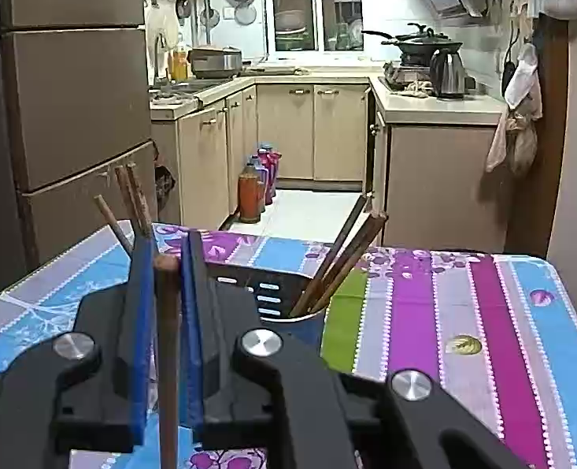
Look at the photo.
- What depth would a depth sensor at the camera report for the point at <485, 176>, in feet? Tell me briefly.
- 5.6 ft.
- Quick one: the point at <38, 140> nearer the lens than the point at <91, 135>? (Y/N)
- Y
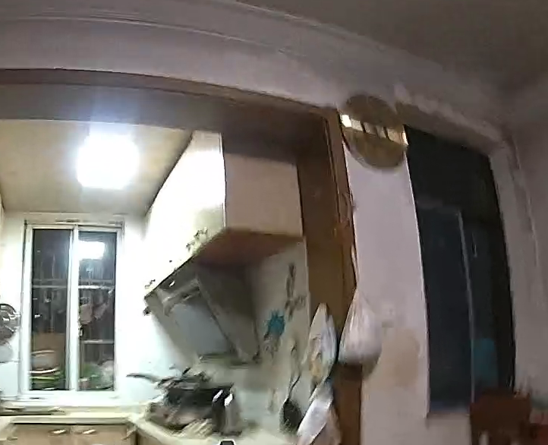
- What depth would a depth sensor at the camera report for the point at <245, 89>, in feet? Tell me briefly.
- 5.9 ft.
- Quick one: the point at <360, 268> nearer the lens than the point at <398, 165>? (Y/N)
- Y
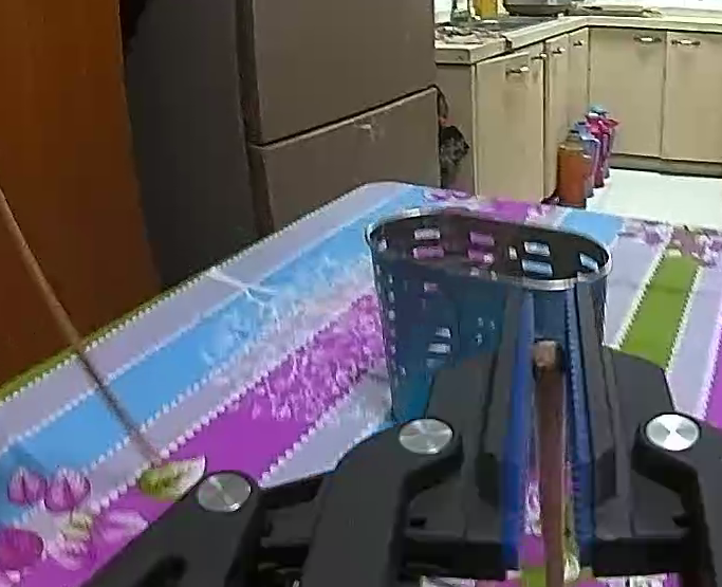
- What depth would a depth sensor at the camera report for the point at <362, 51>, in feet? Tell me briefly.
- 3.9 ft.
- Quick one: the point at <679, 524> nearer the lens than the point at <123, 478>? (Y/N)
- Y
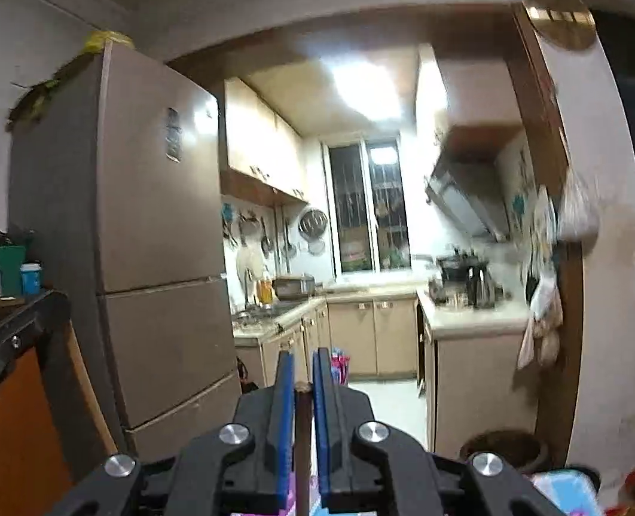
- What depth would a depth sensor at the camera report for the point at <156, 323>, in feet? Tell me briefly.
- 3.0 ft.
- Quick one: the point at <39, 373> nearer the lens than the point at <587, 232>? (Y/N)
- Y
